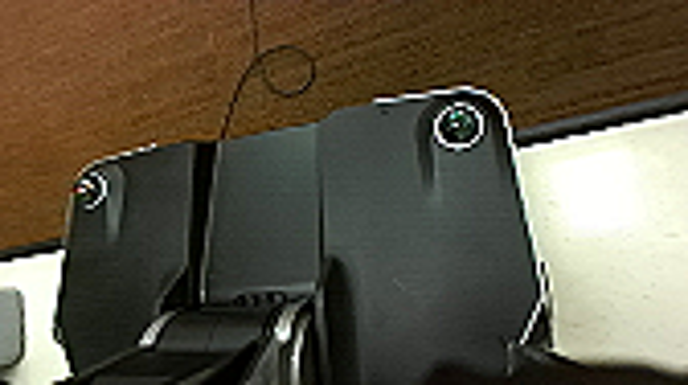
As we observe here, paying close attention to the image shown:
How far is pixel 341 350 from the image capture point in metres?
0.394

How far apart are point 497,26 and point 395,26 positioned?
19.4 centimetres

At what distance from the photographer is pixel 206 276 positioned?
0.503 m

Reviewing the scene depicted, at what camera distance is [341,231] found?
0.434 metres

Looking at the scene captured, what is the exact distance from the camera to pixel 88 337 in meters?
0.518

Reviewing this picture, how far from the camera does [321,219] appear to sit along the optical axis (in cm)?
45.7

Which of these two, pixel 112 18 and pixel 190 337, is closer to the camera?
pixel 190 337

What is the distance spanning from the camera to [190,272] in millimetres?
495

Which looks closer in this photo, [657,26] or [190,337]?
[190,337]

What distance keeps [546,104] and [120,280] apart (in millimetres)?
748

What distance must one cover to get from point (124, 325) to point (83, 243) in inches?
5.85

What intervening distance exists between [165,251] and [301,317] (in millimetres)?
249

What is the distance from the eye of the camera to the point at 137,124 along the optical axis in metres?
0.885

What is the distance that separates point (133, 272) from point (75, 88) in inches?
27.67

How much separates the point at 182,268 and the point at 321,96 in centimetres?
44.3

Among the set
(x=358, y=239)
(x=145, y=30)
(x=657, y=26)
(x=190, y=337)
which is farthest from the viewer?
(x=145, y=30)

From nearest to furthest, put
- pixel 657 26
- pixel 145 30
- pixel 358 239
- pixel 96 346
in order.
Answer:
pixel 358 239 < pixel 96 346 < pixel 657 26 < pixel 145 30

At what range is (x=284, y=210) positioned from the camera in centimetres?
49.4

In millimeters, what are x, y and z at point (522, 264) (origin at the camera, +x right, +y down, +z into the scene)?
(184, 74, 381)

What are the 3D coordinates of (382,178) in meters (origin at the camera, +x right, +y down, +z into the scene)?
(0.047, -0.017, 0.438)

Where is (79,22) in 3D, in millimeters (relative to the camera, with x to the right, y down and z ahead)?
(-692, -448, 972)

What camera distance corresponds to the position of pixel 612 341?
55.7 centimetres

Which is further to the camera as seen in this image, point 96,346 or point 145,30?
point 145,30
